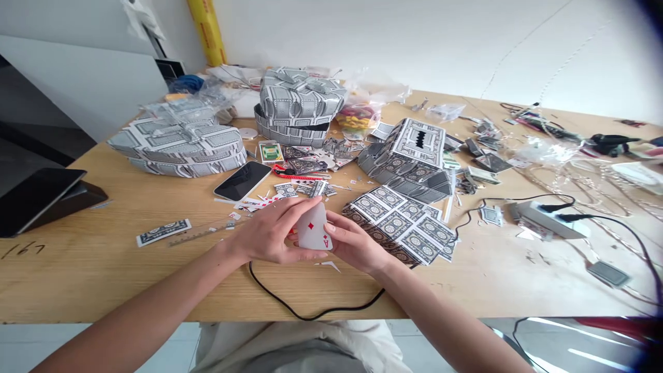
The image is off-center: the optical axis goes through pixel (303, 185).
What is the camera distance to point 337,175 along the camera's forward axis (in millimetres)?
462

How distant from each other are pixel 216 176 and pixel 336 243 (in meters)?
0.34

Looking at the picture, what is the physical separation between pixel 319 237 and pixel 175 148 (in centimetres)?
34.3

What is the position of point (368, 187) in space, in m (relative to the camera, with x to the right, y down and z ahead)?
(0.178, 0.006, 0.442)

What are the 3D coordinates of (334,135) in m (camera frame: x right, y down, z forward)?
(0.113, -0.238, 0.582)

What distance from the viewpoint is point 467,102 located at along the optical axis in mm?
949

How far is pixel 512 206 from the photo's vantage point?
0.47m

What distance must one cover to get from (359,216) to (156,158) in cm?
42.8

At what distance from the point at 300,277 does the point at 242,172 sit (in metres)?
0.36

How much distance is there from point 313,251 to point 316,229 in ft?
0.13

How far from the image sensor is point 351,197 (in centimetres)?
41.4

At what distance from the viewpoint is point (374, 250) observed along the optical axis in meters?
0.23

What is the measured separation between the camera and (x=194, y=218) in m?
0.34

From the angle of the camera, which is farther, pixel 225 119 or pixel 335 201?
pixel 225 119

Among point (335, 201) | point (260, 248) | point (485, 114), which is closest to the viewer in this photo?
point (260, 248)

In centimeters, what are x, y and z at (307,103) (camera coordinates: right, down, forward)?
(1.1, -24.7, 36.5)

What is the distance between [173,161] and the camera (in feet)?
1.07

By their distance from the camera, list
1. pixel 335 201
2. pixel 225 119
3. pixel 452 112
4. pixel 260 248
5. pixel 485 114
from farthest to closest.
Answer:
pixel 485 114
pixel 452 112
pixel 225 119
pixel 335 201
pixel 260 248

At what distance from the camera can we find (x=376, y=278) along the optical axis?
0.26 meters

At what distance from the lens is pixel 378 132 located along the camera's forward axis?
0.61m

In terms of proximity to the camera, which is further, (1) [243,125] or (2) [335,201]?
(1) [243,125]

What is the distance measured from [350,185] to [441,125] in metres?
0.69
